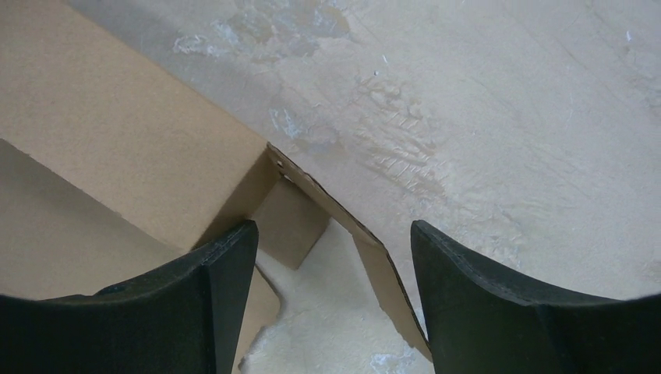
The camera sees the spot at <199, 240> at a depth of 115 mm.
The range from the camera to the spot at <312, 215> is 216 mm.
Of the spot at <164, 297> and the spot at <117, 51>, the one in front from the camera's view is the spot at <164, 297>.
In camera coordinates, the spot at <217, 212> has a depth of 116 mm.
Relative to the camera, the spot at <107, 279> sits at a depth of 195 mm.
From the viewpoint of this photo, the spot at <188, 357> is 81 mm away.
